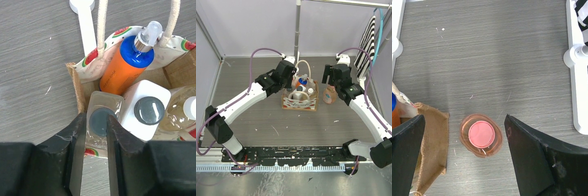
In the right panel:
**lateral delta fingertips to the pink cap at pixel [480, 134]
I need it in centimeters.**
Close to 2.1 centimeters to the right.

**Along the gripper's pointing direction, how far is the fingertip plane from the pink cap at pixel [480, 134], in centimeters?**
Around 1.6 centimeters forward.

